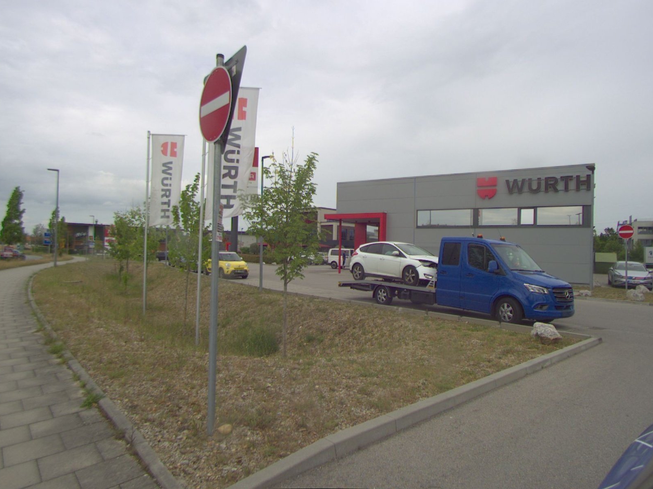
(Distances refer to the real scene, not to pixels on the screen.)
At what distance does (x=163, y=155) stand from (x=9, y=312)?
10.4m

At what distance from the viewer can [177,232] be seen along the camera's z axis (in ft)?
49.0

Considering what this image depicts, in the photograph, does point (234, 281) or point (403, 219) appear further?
point (403, 219)

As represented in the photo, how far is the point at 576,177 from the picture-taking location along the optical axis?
22.8 meters

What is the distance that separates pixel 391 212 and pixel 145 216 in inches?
633

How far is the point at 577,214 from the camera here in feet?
75.2

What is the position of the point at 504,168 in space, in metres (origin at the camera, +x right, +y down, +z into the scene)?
(10.87, -4.49, 24.79)

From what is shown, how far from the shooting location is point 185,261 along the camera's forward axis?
15.4 meters

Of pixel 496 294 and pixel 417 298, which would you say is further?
pixel 417 298

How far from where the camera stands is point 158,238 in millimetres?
21367

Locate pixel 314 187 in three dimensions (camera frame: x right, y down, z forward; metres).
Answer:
(-0.28, -1.33, 9.71)

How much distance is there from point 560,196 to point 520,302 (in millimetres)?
16223

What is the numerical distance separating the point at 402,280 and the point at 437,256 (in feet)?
6.13

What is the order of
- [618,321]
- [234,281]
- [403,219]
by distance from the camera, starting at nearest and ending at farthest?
[618,321], [234,281], [403,219]

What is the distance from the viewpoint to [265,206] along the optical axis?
9.27 metres

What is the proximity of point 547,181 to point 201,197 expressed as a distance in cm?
2027

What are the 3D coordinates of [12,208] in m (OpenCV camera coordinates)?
(-27.49, -3.08, 35.14)

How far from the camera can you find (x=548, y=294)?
9731 millimetres

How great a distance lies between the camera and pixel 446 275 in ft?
39.0

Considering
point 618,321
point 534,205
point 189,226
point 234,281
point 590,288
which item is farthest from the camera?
point 534,205

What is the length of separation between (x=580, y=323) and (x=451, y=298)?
342 cm

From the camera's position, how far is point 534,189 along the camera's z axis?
943 inches

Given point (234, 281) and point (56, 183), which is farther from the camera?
point (56, 183)
